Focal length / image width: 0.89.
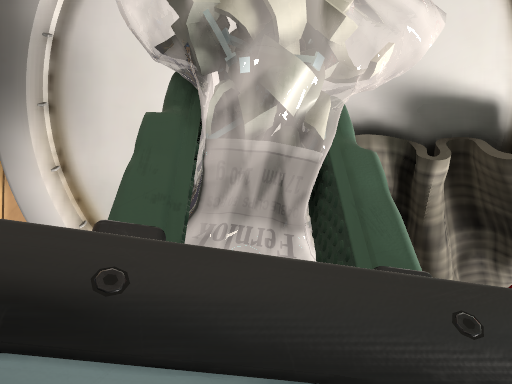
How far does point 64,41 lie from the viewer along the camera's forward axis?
0.737 ft

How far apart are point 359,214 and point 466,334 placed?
4.0 centimetres

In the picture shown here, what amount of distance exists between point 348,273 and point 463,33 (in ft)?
0.708

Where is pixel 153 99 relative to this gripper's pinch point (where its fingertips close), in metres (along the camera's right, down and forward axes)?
(-0.053, -0.021, 0.087)

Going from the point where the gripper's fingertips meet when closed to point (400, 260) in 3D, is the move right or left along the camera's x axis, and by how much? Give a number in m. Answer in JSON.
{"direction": "right", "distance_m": 0.029}

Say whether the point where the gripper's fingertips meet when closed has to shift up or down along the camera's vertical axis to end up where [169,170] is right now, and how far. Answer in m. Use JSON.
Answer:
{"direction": "down", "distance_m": 0.022}

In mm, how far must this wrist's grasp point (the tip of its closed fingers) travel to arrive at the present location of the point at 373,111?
119

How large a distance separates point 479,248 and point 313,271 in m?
0.234

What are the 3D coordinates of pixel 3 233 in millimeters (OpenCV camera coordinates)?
(-34, 6, 62)

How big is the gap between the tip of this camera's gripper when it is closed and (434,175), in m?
0.125

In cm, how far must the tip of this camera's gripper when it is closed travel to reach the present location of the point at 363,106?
11.5

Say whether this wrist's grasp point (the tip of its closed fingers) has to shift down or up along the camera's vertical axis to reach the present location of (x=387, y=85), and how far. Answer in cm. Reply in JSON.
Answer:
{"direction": "up", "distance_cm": 3.0}

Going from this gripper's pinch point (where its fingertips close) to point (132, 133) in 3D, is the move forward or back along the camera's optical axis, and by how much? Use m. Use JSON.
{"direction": "forward", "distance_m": 0.092}

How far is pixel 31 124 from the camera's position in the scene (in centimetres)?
22.7

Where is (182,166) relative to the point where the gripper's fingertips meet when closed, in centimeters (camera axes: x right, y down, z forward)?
(-1.6, 2.1, -4.8)

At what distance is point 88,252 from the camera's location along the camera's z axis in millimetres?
62

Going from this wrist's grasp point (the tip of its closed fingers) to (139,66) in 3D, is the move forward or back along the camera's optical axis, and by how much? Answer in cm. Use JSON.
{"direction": "forward", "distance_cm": 8.1}

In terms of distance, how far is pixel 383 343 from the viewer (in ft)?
0.199

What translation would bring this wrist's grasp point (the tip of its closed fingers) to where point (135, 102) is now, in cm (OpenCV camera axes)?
(-6.2, -1.9, 8.7)

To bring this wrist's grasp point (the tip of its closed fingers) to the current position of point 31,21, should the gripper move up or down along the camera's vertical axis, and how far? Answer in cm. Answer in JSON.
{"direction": "up", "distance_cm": 5.1}
